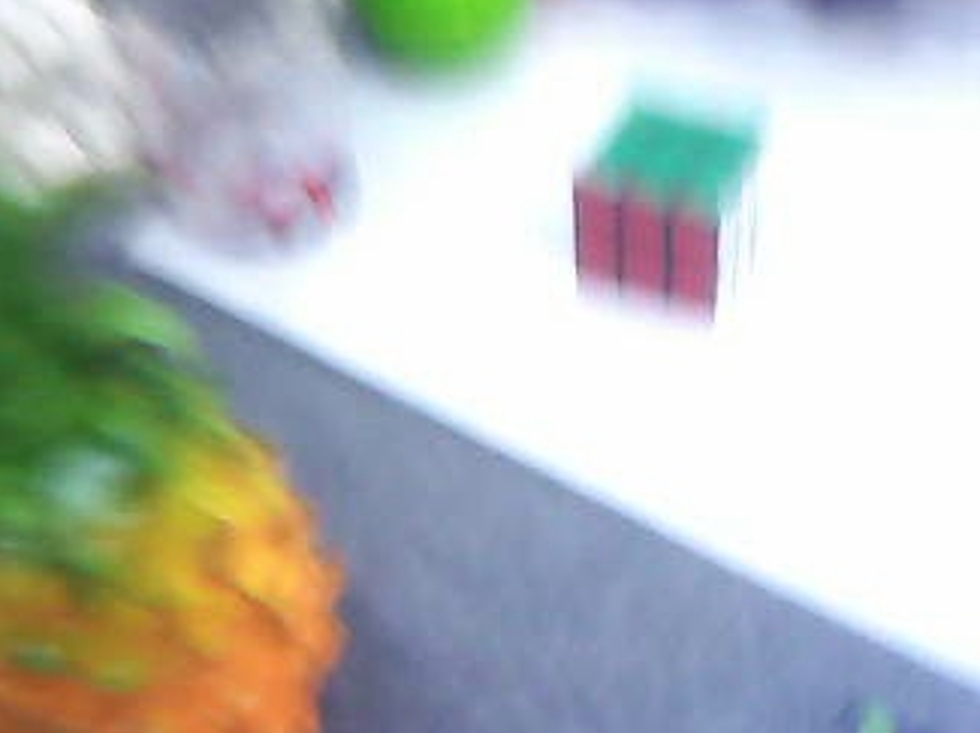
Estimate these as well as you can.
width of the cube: 5.2 centimeters
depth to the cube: 47.1 centimeters
